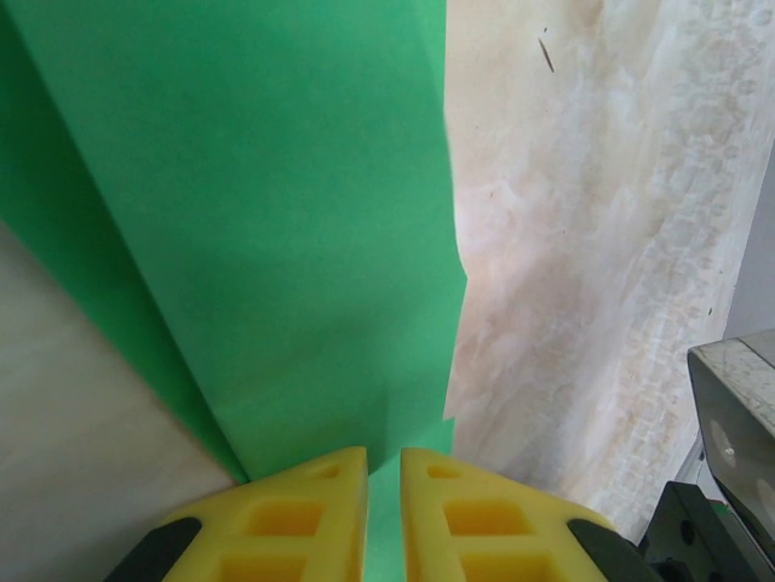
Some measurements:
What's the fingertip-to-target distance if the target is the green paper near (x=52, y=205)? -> about 71 millimetres
